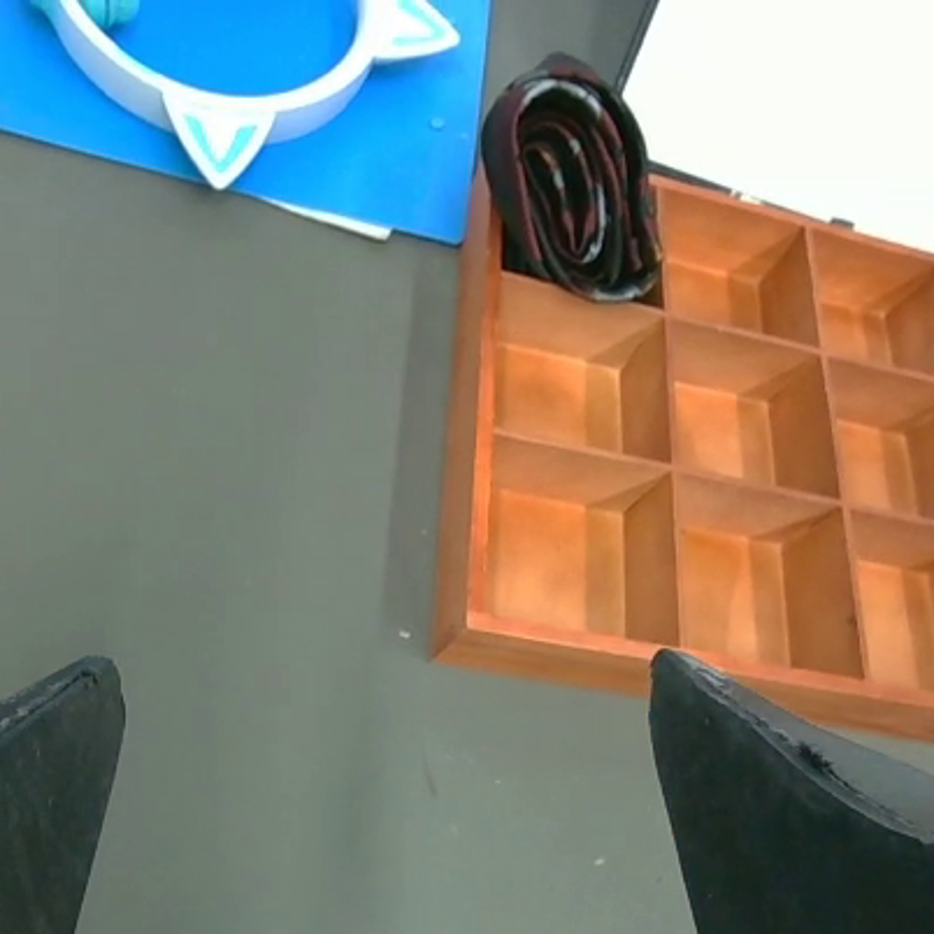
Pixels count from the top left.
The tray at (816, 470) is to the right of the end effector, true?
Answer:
Yes
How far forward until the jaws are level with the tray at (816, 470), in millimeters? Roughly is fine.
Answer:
232 mm
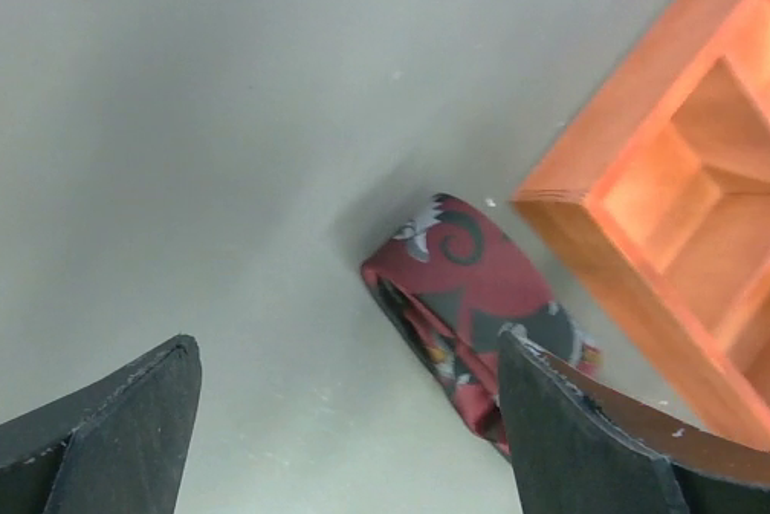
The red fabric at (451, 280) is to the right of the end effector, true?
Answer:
Yes
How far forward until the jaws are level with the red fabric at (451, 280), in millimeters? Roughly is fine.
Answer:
50 mm
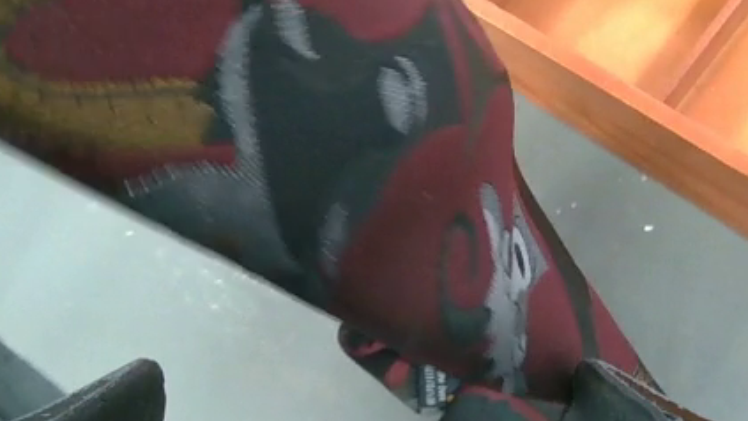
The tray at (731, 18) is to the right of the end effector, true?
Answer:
Yes
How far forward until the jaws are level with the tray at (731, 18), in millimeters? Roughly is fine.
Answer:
144 mm
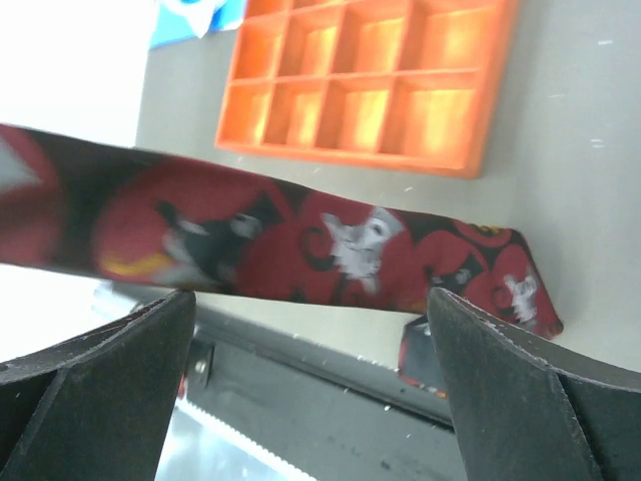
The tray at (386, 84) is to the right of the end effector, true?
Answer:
Yes
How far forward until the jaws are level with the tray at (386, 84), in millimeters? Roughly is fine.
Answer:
321 mm
